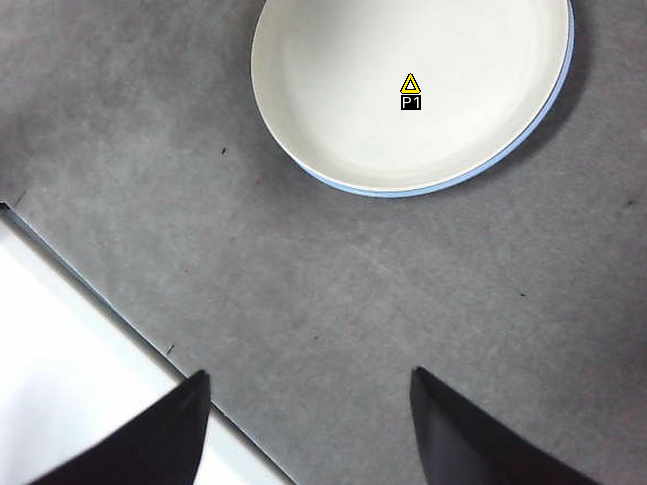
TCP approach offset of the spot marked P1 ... 26.3 centimeters
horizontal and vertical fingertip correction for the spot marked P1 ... 7.0 centimeters right and 6.3 centimeters up
